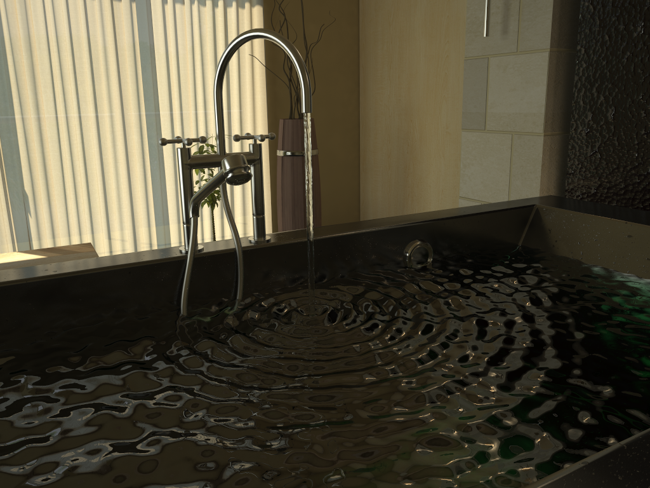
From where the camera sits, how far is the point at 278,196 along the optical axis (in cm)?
297

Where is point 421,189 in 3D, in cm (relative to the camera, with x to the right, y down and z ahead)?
(58, -28, 339)

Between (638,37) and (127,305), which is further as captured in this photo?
(638,37)

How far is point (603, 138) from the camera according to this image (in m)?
1.96

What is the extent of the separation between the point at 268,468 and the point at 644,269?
3.62 feet

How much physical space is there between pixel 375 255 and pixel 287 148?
5.08ft

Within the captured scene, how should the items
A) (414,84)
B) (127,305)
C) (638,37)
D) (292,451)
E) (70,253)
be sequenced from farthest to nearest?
(414,84) > (70,253) > (638,37) > (127,305) > (292,451)

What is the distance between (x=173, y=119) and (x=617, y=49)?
7.57ft

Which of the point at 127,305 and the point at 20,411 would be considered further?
the point at 127,305

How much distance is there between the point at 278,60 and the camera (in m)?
3.53

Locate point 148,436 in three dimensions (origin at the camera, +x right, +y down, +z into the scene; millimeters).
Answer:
(-237, 269, 756)

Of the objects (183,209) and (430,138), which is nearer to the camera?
(183,209)

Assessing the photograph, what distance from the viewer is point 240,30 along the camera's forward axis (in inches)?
131

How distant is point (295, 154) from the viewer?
2.86 m

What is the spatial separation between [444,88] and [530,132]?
0.98m

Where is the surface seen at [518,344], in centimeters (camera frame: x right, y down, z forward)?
(35, 20, 101)

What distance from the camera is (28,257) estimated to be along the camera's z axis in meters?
2.55

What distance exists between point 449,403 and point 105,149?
9.07 feet

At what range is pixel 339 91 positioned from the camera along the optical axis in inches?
149

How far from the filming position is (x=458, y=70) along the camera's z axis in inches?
117

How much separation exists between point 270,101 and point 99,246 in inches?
53.4

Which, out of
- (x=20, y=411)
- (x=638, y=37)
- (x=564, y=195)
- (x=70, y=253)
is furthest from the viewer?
(x=70, y=253)

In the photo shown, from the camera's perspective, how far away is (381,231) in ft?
4.72
